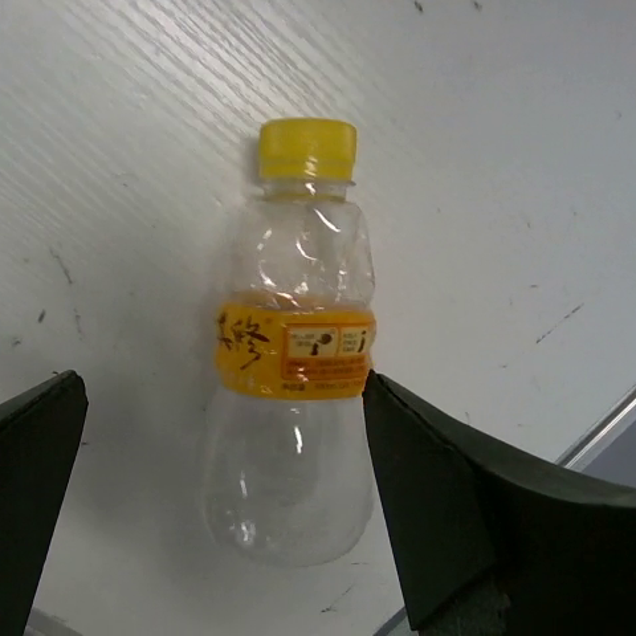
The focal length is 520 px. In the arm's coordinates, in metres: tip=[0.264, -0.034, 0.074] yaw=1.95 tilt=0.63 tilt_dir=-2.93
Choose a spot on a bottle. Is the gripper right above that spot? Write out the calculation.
Bottle: pixel (288, 464)
Where the gripper would land: (217, 357)
Gap right in the picture ≈ 0.034 m
Gap up in the picture ≈ -0.064 m
Picture right, in the arm's axes = (cos(yaw), sin(yaw)) = (cos(1.95), sin(1.95)) = (-0.370, 0.929)
Picture up, in the arm's axes = (-sin(yaw), cos(yaw)) = (-0.929, -0.370)
Move = gap right · picture right + gap up · picture up = 0.034 · (-0.370, 0.929) + (-0.064) · (-0.929, -0.370) = (0.047, 0.055) m
Target = tip + move = (0.264, -0.034) + (0.047, 0.055) = (0.311, 0.021) m
Length of the move = √(0.047² + 0.055²) = 0.072 m
Lined up (within 0.02 m)? 0.072 ≥ 0.02, so no
